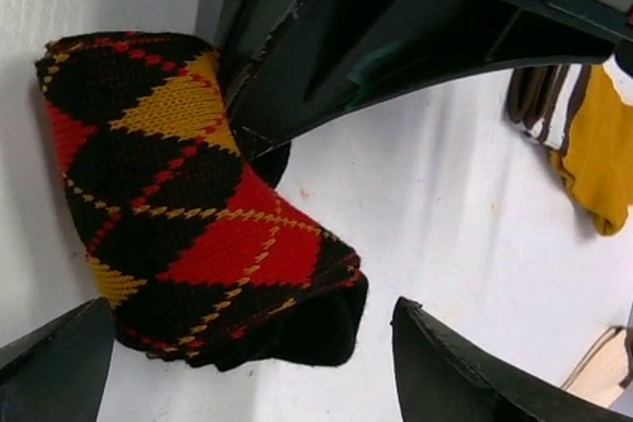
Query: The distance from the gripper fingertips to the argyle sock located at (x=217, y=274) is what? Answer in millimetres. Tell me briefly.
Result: The distance separating the argyle sock located at (x=217, y=274) from the fingertips is 15 mm.
